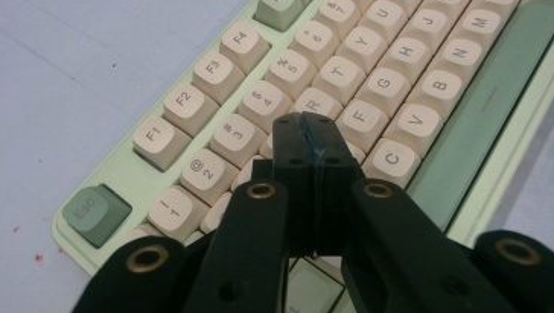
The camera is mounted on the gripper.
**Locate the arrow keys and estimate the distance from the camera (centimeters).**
not in view

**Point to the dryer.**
no dryer in view

